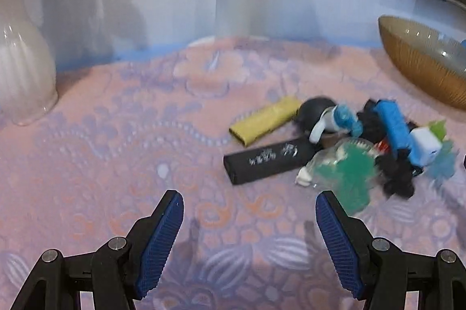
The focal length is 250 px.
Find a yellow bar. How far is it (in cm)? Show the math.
Location: (266, 121)
Opposite edges: (260, 108), (274, 130)
Size in the image = sqrt((274 - 260)**2 + (130 - 108)**2) = 26 px
Physical size ~ 2.5 cm
Distance = focal length * physical size / size in the image = 250 * 2.5 / 26 = 24.0 cm
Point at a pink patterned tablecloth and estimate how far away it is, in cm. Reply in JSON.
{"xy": [88, 168], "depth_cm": 17.6}
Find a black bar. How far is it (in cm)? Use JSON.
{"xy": [268, 162], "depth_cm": 18.4}
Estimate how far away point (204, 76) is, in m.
0.27
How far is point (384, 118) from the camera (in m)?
0.21
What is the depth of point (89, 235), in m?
0.13
